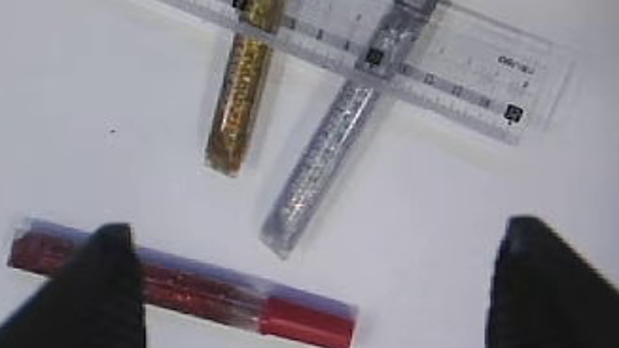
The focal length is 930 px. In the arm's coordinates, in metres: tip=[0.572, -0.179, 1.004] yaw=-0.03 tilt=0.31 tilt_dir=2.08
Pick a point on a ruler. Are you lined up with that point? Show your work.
Ruler: pixel (326, 8)
Going straight down, the gripper lands at: (397, 32)
Offset right in the picture ≈ -0.025 m
Offset up in the picture ≈ 0.007 m
Picture right, in the arm's axes = (cos(yaw), sin(yaw)) = (cos(-0.03), sin(-0.03)) = (1.000, -0.030)
Picture up, in the arm's axes = (-sin(yaw), cos(yaw)) = (0.030, 1.000)
Move = offset right * picture right + offset up * picture up = -0.025 * (1.000, -0.030) + 0.007 * (0.030, 1.000) = (-0.025, 0.008) m
Target = tip + move = (0.572, -0.179) + (-0.025, 0.008) = (0.547, -0.171) m
Distance to move = sqrt((-0.025)^2 + 0.008^2) = 0.026 m
Lined up (within 0.02 m)? 0.026 >= 0.02, so no
